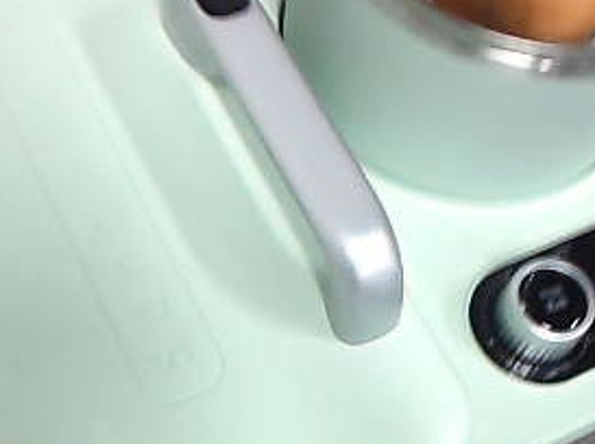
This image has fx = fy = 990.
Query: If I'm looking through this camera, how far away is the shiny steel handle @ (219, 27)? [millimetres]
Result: Roughly 320 mm.
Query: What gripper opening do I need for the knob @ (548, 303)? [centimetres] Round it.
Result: About 4 cm, judging by the image.
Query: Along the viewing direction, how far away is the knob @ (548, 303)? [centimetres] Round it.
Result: Approximately 35 cm.
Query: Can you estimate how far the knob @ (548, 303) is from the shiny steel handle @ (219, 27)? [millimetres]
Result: That's roughly 149 mm.
